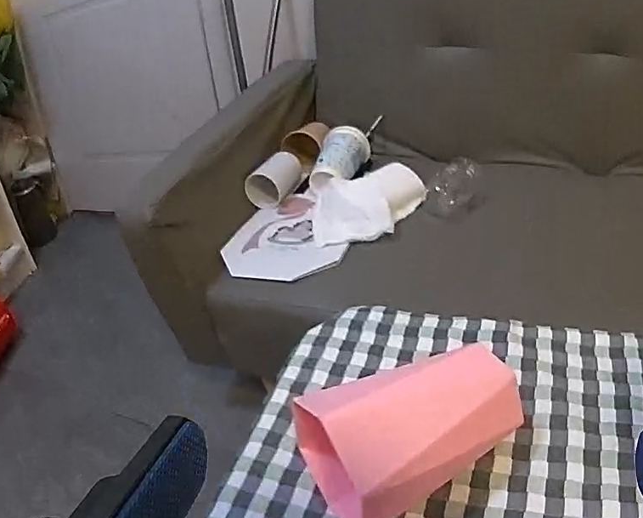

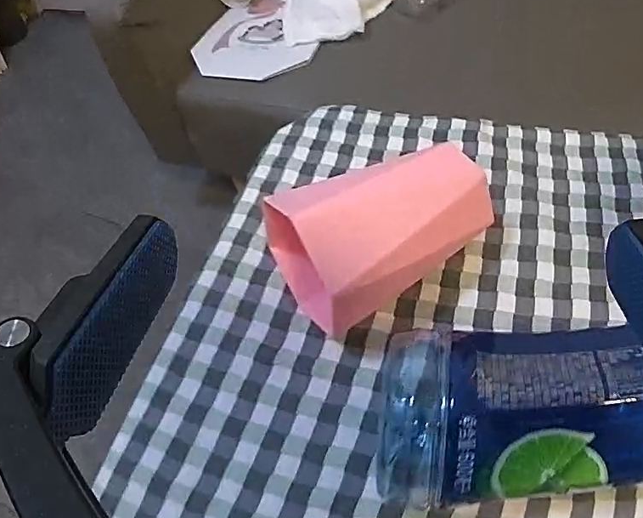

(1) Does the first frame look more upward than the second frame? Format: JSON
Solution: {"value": "yes"}
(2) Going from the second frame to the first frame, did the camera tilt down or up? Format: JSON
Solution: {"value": "up"}
